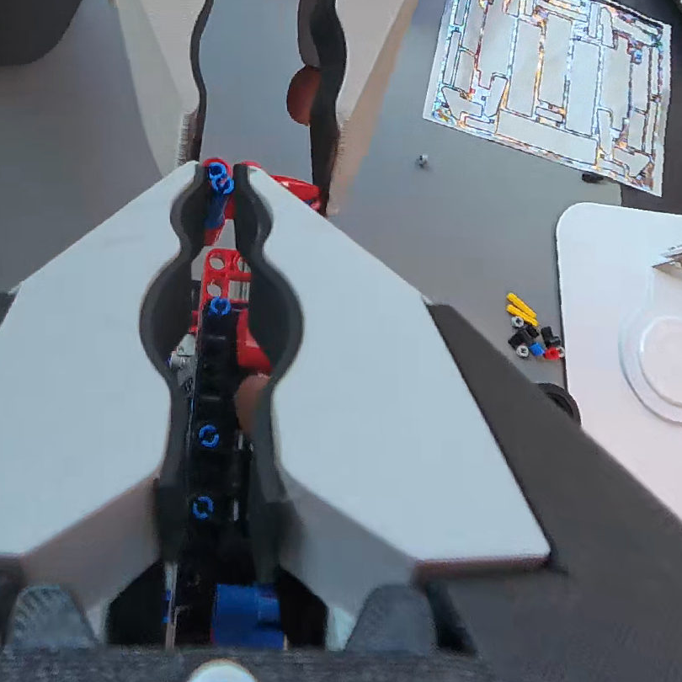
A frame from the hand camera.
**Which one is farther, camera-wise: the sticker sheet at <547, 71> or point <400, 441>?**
The sticker sheet at <547, 71> is the more distant one.

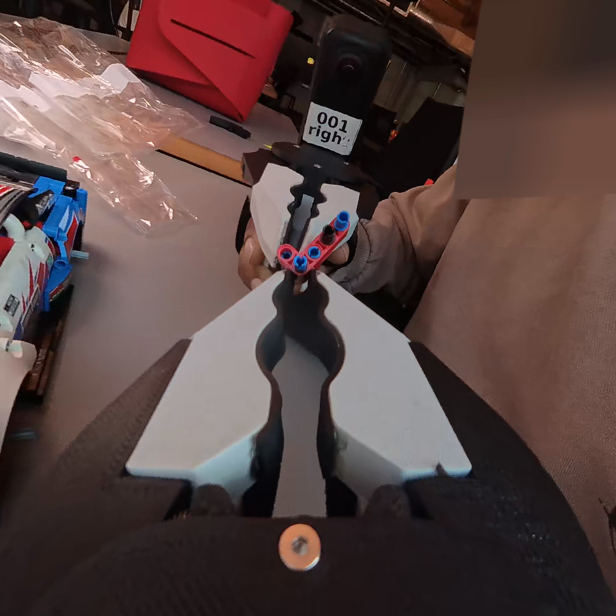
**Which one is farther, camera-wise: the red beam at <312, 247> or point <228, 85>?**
Point <228, 85> is the more distant one.

